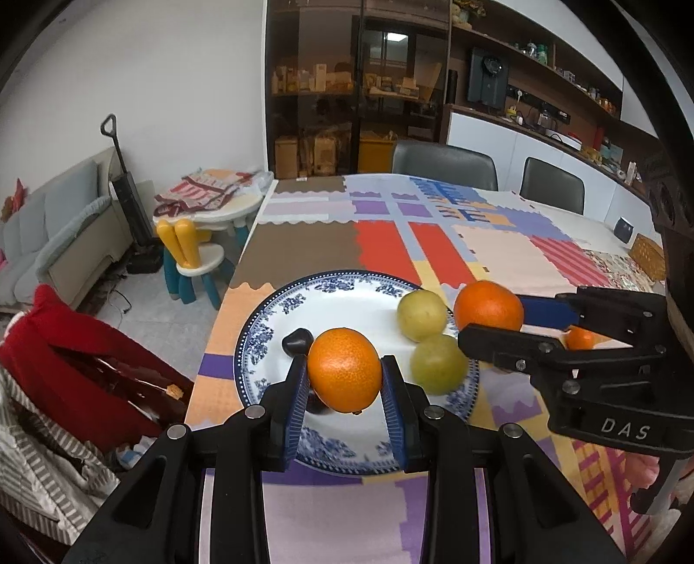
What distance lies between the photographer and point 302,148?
1203mm

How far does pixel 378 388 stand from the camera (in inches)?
4.17

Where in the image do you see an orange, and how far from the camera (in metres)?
[344, 375], 0.099 metres

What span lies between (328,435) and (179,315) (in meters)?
1.357

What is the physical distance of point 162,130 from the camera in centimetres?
112.7

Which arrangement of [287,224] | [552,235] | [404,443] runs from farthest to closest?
[552,235] > [287,224] > [404,443]

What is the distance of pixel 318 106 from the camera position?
106.2cm

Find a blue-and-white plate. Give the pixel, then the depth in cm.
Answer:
[277, 321], 25.3 cm

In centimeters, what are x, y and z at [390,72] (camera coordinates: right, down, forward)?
(24.4, -118.1, 103.4)

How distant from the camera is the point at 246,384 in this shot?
0.195 m

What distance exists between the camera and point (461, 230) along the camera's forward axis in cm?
44.6

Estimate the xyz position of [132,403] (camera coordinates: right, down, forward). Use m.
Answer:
(-0.314, 0.160, 0.278)

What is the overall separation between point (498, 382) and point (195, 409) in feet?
0.898

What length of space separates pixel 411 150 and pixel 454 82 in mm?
889

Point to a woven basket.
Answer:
(648, 256)

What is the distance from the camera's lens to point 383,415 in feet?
0.626

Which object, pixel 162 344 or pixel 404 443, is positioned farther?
pixel 162 344

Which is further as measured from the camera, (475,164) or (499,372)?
(475,164)

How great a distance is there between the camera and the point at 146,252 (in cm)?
150.2

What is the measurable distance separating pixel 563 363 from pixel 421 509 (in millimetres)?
144
